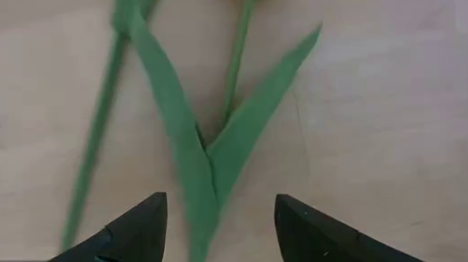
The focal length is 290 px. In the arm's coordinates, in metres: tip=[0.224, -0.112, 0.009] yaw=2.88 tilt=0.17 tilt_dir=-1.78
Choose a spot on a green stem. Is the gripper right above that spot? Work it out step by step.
Green stem: at (119, 40)
Spot straight below the gripper: (219, 184)
Offset right in the picture ≈ -0.044 m
Offset up in the picture ≈ 0.063 m
Picture right, in the arm's axes = (cos(yaw), sin(yaw)) = (cos(2.88), sin(2.88)) = (-0.966, 0.259)
Picture up, in the arm's axes = (-sin(yaw), cos(yaw)) = (-0.259, -0.966)
Move = offset right · picture right + offset up · picture up = -0.044 · (-0.966, 0.259) + 0.063 · (-0.259, -0.966) = (0.026, -0.072) m
Target = tip + move = (0.224, -0.112) + (0.026, -0.072) = (0.250, -0.184) m
Length of the move = √(0.026² + (-0.072)²) = 0.077 m
Lined up (within 0.02 m)? 0.077 ≥ 0.02, so no
